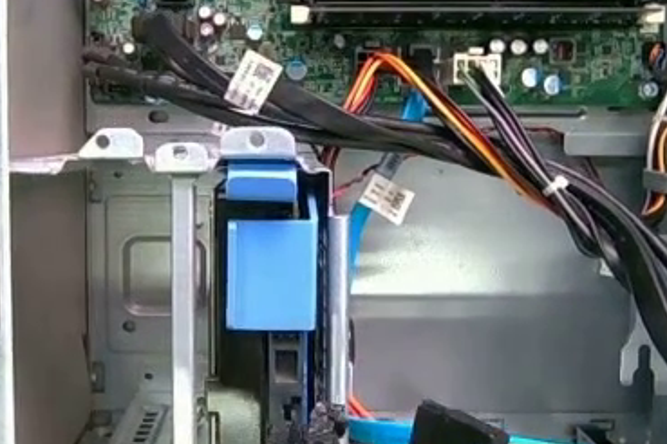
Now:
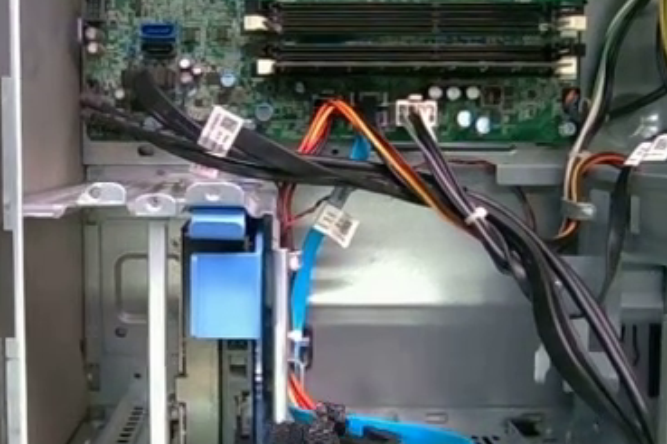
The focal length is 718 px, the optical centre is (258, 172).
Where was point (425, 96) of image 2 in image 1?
[486, 50]
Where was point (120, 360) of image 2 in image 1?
[129, 357]
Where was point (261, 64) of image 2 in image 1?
[294, 11]
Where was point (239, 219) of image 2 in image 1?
[290, 174]
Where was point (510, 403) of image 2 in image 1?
[574, 408]
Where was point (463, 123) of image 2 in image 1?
[528, 83]
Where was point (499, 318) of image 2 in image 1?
[564, 310]
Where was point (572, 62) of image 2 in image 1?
[661, 8]
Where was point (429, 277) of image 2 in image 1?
[483, 263]
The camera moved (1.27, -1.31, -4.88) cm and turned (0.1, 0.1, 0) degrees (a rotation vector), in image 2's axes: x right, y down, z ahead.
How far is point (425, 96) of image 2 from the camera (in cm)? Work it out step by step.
Same point in image 1: (486, 50)
Lens distortion: small
Corrected for the turn = (486, 50) rotated by (-0.1, -0.1, 0) degrees = (485, 51)
Disparity in x = 485 − 425 = 60 px
Pixels from centre = 485 − 258 = 227 px
Depth = (focal length × move right − pixels from centre × move ahead) ÷ disparity = (718 × 1.27 − 227 × (-4.88)) ÷ 60 = (911.86 − (-1107.76)) ÷ 60 = 2019.62 ÷ 60 = 33.7 cm
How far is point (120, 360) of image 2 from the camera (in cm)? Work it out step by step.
Same point in image 1: (129, 357)
Lens distortion: small
Corrected for the turn = (129, 357) rotated by (-0.1, -0.1, 0) degrees = (128, 358)
Disparity in x = 128 − 120 = 8 px, too small to triangulate
Estimated depth ≈ 37.3 cm
